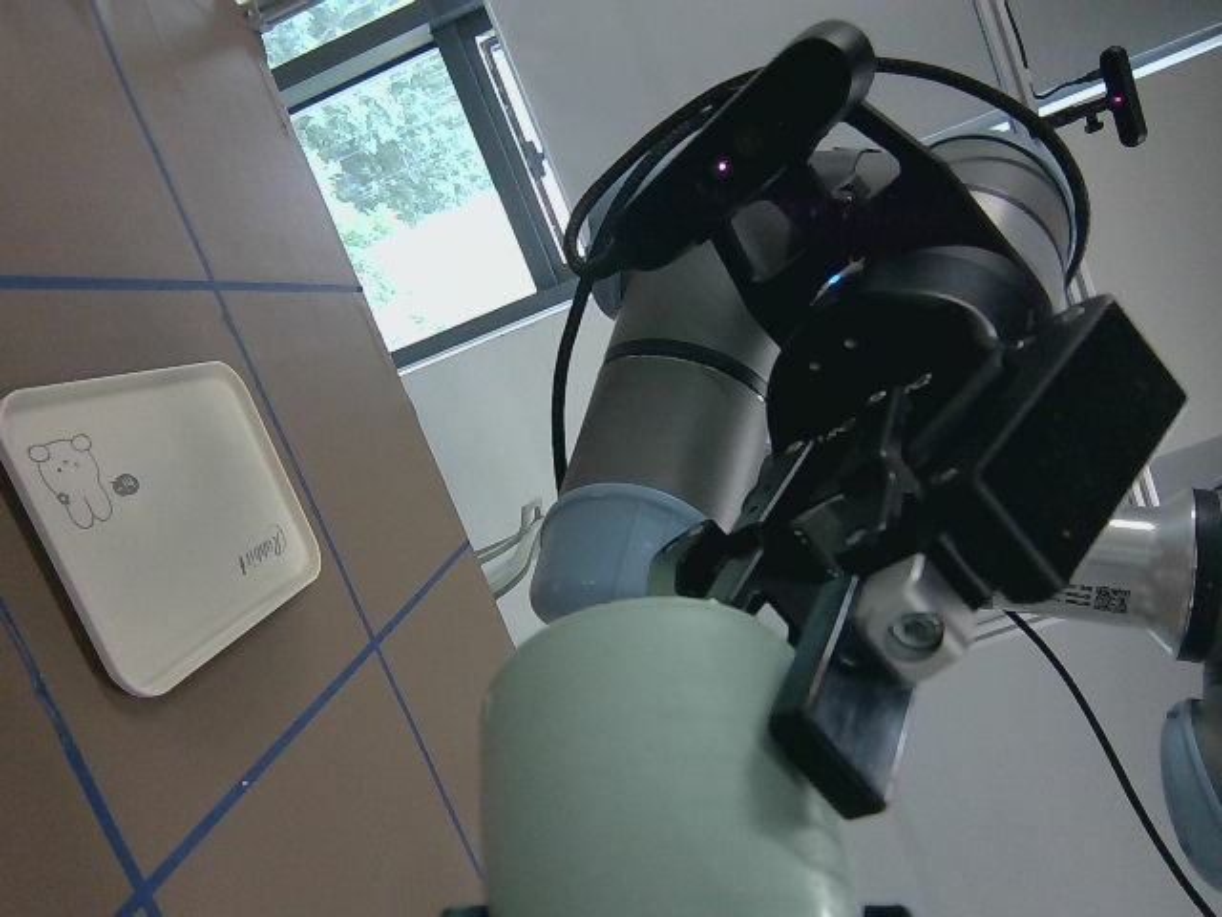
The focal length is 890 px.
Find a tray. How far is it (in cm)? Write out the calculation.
Location: (149, 482)
Edges: (100, 378), (232, 641)
Apparent span = sqrt((232 - 100)^2 + (641 - 378)^2) = 294 px
True span: about 22.6 cm
Distance from the camera = focal length * true span / apparent span = 890 * 22.6 / 294 = 68.4 cm
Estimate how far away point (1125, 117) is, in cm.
109.2
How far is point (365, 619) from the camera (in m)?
0.939
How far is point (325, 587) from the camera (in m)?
0.885
